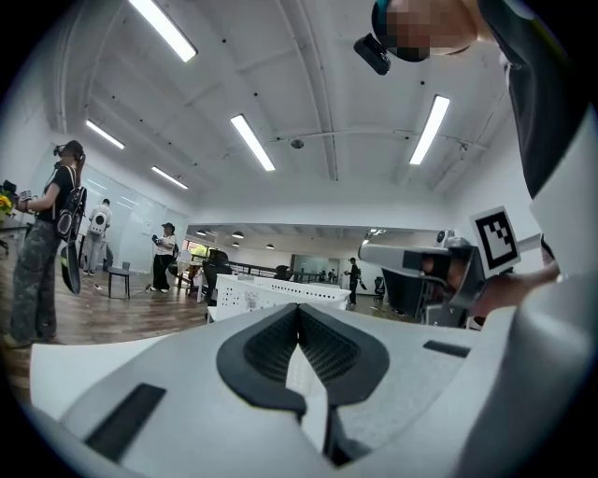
**Camera-to-basket seen at (266, 296) range?**
0.29 meters.

**Camera-to-point at (198, 319) range?**
1.80 meters.

**Camera-to-point at (248, 236) range?**
5.87 meters.

**Camera-to-point at (199, 265) range?**
3.62 meters.

**Camera-to-point at (185, 198) range?**
4.54 meters.

**Camera-to-point at (263, 239) range?**
5.69 meters.

**Let me know the depth of the point at (397, 258).**
Depth: 0.13 meters.

**need distance the point at (199, 265) to the basket seen at (266, 296)**
About 4.42 meters apart.

